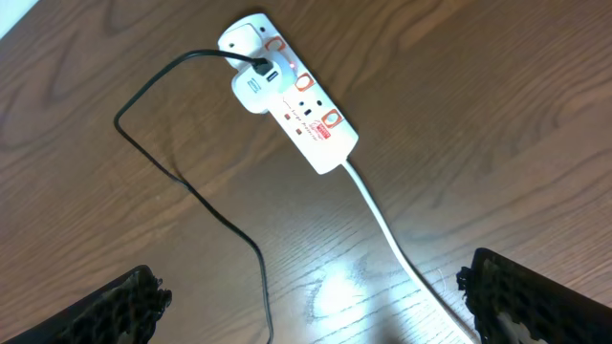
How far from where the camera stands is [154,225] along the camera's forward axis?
434 millimetres

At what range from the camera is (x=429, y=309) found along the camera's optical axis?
0.402 meters

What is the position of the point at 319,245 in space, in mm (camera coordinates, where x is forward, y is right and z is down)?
(409, 22, 98)

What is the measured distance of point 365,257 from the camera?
0.404 meters

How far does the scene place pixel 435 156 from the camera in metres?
0.379

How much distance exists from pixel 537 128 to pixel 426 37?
0.169 metres

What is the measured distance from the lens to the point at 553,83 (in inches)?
13.96

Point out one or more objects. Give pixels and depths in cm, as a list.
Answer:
- socket [297,96]: 36.4 cm

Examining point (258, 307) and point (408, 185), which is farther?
point (258, 307)

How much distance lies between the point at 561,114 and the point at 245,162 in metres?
0.384

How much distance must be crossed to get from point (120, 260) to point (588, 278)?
616mm

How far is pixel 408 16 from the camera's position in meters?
0.367

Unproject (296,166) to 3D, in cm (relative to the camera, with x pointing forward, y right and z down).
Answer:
(40.0, -0.8, -0.5)

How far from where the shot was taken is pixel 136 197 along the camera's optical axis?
433 millimetres

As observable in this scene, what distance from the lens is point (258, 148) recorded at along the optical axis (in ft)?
1.324

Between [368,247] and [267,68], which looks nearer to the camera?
[267,68]

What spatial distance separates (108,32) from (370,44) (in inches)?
13.56

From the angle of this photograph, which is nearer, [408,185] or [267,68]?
[267,68]
